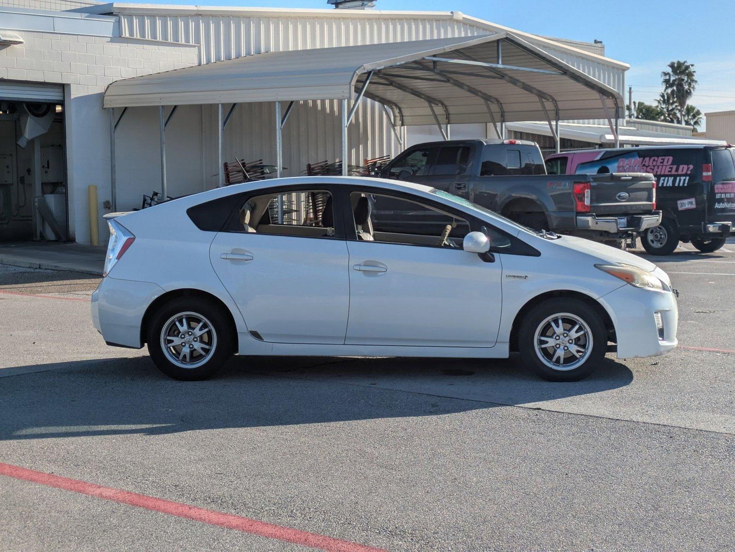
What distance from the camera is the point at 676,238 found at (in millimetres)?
17078

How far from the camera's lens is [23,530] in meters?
4.05

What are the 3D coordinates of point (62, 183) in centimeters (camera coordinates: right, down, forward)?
(-709, -216, 2038)

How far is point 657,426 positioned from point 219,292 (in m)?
3.40

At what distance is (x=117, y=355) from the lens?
8.23 m

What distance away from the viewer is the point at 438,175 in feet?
50.4

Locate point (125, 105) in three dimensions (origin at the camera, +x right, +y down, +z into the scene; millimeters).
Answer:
(-5221, -3684, 18875)

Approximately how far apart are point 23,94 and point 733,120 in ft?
146

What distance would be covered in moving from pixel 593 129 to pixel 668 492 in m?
32.0

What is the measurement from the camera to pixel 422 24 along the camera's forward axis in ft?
87.3

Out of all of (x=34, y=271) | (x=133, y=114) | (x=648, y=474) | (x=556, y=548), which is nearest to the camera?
(x=556, y=548)

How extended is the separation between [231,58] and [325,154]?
364 centimetres

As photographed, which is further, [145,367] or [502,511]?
[145,367]

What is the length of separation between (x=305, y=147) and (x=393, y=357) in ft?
54.6

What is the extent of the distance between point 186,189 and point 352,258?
15.5 m

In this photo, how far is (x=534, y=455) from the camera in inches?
202

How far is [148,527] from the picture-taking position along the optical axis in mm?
4082

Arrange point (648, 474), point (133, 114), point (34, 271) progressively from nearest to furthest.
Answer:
1. point (648, 474)
2. point (34, 271)
3. point (133, 114)

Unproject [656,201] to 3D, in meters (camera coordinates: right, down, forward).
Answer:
(5.60, -1.45, 16.97)

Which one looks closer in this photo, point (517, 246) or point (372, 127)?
point (517, 246)

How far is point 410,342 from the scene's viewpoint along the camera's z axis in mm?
6863

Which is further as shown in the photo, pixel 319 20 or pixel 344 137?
pixel 319 20

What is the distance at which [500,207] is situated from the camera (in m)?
14.5
